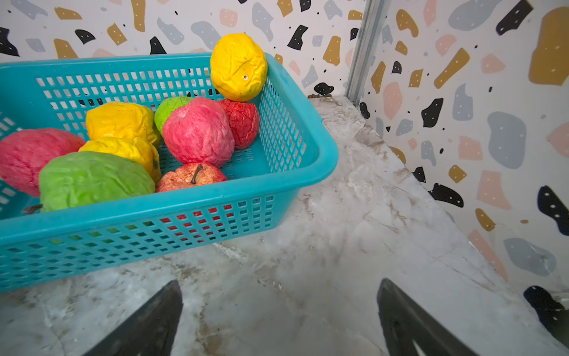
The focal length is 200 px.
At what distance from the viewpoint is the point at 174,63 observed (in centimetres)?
27.4

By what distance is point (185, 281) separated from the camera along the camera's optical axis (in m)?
0.177

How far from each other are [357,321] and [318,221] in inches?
3.58

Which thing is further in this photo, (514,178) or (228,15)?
(228,15)

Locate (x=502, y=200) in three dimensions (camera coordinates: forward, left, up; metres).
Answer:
(0.224, -0.250, -0.025)

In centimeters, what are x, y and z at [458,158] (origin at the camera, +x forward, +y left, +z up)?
(26.7, -23.9, 2.3)

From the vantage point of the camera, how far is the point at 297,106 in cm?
18.4

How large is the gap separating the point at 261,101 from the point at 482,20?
274mm

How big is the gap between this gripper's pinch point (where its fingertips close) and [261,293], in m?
0.091

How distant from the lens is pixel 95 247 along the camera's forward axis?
142 mm

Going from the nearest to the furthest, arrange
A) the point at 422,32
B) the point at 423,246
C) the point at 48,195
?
the point at 48,195
the point at 423,246
the point at 422,32

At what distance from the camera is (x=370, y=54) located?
1.332ft

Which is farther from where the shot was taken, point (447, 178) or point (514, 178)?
point (447, 178)

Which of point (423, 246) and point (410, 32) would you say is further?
point (410, 32)

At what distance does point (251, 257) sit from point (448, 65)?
1.117 ft

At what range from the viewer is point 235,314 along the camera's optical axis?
0.533 ft

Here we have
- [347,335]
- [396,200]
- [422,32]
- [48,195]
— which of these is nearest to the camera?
[48,195]

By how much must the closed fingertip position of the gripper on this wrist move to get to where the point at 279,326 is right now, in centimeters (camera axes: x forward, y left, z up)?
(6.3, 0.2, -6.0)

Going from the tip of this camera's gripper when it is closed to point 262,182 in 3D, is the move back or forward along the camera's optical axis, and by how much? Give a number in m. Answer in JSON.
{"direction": "forward", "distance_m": 0.024}

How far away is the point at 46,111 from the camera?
0.258 meters

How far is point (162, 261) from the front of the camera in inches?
7.42

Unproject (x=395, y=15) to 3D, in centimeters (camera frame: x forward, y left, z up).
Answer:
(34.3, -19.9, 26.0)

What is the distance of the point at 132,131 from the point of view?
235mm

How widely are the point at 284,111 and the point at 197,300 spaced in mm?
184

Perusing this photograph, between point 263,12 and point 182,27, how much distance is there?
0.466ft

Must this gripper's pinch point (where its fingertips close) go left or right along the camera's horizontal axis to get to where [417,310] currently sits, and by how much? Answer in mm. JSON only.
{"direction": "right", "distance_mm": 50}

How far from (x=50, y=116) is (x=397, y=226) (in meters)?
0.454
